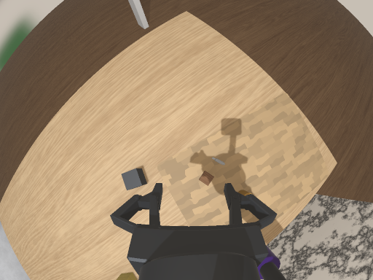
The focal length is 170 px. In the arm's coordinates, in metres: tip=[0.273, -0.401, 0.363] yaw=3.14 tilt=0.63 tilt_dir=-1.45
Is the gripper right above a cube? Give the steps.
Cube: pixel (206, 178)
Spot straight below the gripper: (197, 175)
Gap right in the picture ≈ 0.024 m
Gap up in the picture ≈ -0.006 m
Picture right, in the arm's axes = (cos(yaw), sin(yaw)) = (cos(3.14), sin(3.14)) = (-1.000, 0.002)
Picture up, in the arm's axes = (-sin(yaw), cos(yaw)) = (-0.002, -1.000)
Move = gap right * picture right + gap up * picture up = 0.024 * (-1.000, 0.002) + (-0.006) * (-0.002, -1.000) = (-0.024, 0.006) m
Goal = tip + move = (0.273, -0.401) + (-0.024, 0.006) = (0.249, -0.395) m
Distance to move = sqrt((-0.024)^2 + 0.006^2) = 0.025 m
Lined up (within 0.02 m)? 0.025 >= 0.02, so no
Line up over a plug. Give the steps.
Plug: pixel (219, 160)
Spot straight below the gripper: (197, 175)
Gap right in the picture ≈ 0.058 m
Gap up in the picture ≈ 0.040 m
Picture right, in the arm's axes = (cos(yaw), sin(yaw)) = (cos(3.14), sin(3.14)) = (-1.000, 0.002)
Picture up, in the arm's axes = (-sin(yaw), cos(yaw)) = (-0.002, -1.000)
Move = gap right * picture right + gap up * picture up = 0.058 * (-1.000, 0.002) + 0.040 * (-0.002, -1.000) = (-0.058, -0.040) m
Goal = tip + move = (0.273, -0.401) + (-0.058, -0.040) = (0.215, -0.441) m
Distance to move = sqrt((-0.058)^2 + (-0.040)^2) = 0.070 m
Lined up to begin with (within 0.02 m)? 0.070 >= 0.02, so no
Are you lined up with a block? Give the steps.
Block: pixel (134, 179)
Spot straight below the gripper: (197, 175)
Gap right in the picture ≈ -0.163 m
Gap up in the picture ≈ -0.012 m
Picture right, in the arm's axes = (cos(yaw), sin(yaw)) = (cos(3.14), sin(3.14)) = (-1.000, 0.002)
Picture up, in the arm's axes = (-sin(yaw), cos(yaw)) = (-0.002, -1.000)
Move = gap right * picture right + gap up * picture up = -0.163 * (-1.000, 0.002) + (-0.012) * (-0.002, -1.000) = (0.163, 0.012) m
Goal = tip + move = (0.273, -0.401) + (0.163, 0.012) = (0.436, -0.389) m
Distance to move = sqrt(0.163^2 + 0.012^2) = 0.163 m
Lined up (within 0.02 m)? 0.163 >= 0.02, so no
